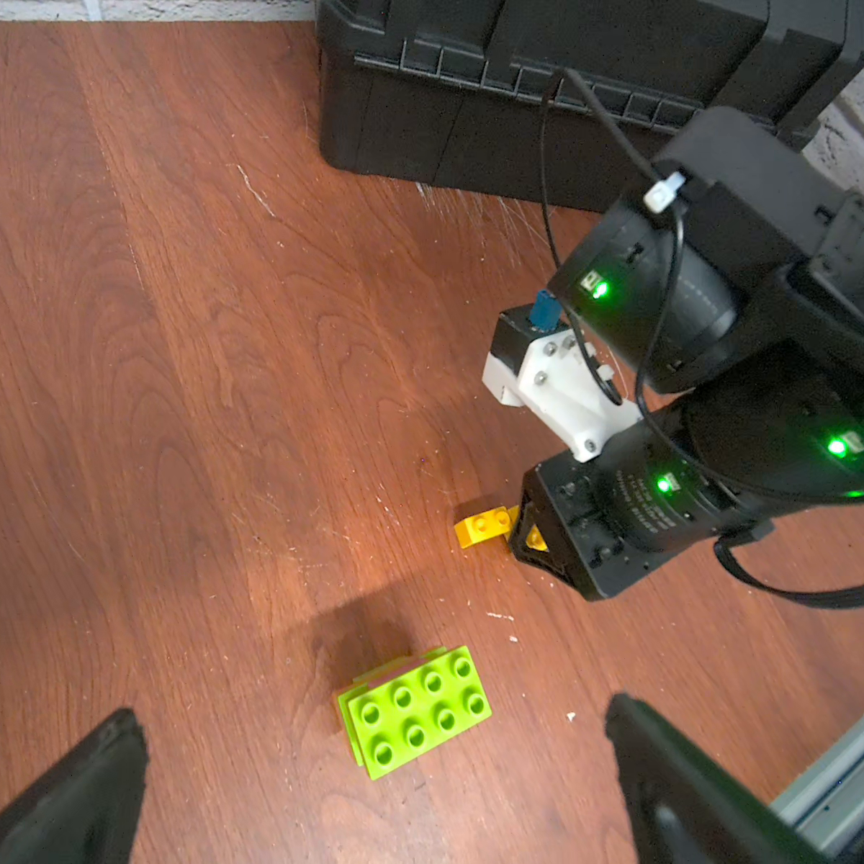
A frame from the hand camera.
| forward distance from the jaw tips along the approach axis to the black toolbox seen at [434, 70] | 34 centimetres |
| the black toolbox vertical misalignment, end effector frame | up 15 centimetres |
| the black toolbox side-to-side offset from the jaws | right 4 centimetres |
